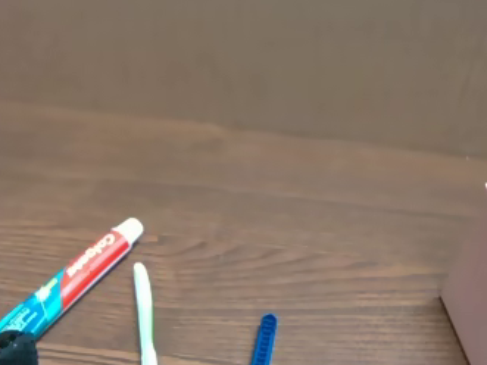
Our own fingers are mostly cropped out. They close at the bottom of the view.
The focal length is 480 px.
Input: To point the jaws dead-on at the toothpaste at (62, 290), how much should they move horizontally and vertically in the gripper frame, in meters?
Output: 0.131 meters left, 0.124 meters down.
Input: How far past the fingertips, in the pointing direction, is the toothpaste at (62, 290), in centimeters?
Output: 18.2 centimeters.
